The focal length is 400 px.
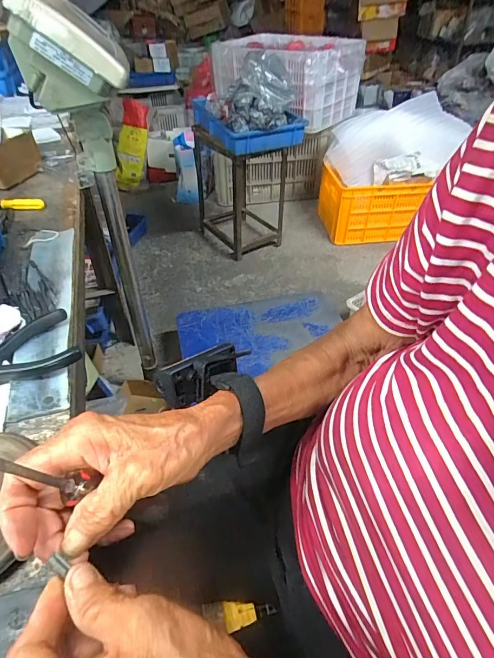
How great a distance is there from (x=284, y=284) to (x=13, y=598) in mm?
1401

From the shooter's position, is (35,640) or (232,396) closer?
(35,640)

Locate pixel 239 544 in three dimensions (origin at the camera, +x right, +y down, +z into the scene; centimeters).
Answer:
(-0.8, 20.8, 38.7)

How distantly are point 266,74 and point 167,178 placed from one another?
123.7 cm

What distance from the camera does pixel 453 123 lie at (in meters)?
1.583

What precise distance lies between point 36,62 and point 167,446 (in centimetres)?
57.9

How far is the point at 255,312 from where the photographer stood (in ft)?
4.135

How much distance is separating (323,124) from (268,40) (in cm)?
46.9

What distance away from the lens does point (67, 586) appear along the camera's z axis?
19.9 centimetres

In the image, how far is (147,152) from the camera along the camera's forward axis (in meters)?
2.145

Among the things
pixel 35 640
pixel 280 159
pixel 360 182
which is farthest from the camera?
pixel 280 159

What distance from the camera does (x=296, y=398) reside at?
32.8cm

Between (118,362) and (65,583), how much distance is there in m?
1.121

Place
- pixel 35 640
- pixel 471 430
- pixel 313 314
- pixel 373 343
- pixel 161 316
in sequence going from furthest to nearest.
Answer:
1. pixel 161 316
2. pixel 313 314
3. pixel 373 343
4. pixel 471 430
5. pixel 35 640

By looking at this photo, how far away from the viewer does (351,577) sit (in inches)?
10.62

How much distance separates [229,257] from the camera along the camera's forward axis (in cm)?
170.8

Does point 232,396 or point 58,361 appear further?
point 58,361

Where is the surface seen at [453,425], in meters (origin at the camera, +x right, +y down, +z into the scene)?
(0.120, 0.056, 0.235)

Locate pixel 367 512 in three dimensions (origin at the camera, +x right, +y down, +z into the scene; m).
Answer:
(0.081, 0.124, 0.272)

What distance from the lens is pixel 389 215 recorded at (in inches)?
65.02

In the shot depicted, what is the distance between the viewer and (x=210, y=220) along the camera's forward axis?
1.895 metres

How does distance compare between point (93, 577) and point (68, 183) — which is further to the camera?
point (68, 183)

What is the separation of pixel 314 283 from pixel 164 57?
184.9 centimetres
